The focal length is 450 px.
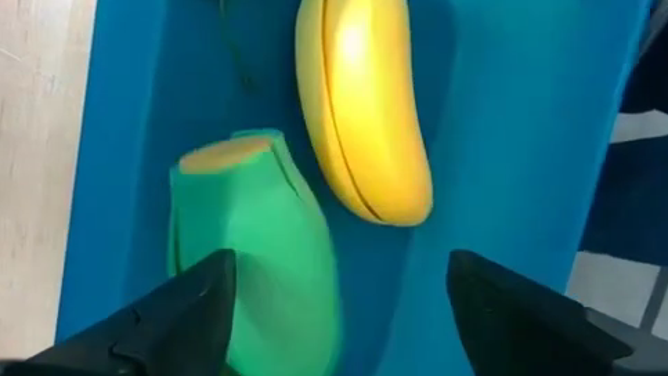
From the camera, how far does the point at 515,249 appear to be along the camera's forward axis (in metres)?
0.14

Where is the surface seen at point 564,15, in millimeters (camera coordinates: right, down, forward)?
(67, -50, 134)

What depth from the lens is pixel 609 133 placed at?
12.3cm

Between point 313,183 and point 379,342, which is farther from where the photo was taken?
point 379,342

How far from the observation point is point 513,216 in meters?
0.14

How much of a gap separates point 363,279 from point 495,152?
70mm

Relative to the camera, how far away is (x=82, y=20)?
0.13 meters

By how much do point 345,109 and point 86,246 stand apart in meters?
0.08

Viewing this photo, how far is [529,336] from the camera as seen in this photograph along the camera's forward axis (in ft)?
0.25

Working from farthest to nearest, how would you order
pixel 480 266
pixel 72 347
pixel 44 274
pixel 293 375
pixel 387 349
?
pixel 387 349, pixel 44 274, pixel 293 375, pixel 480 266, pixel 72 347

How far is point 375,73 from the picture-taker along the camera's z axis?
0.434ft

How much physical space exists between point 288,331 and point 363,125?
0.06 meters

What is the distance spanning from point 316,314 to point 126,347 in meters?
0.07

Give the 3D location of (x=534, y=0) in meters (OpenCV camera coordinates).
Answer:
(0.062, -0.058, 0.142)

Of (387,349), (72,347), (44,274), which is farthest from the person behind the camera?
(387,349)

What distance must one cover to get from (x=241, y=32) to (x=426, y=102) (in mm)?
75

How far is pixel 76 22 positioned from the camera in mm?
132

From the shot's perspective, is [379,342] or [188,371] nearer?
[188,371]

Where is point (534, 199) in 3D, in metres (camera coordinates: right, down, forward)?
(0.060, 0.004, 0.138)

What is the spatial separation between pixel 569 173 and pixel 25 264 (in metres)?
0.17

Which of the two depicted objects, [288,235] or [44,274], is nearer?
[288,235]

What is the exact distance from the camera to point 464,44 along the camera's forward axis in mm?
174

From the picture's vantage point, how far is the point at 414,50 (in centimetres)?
17.1
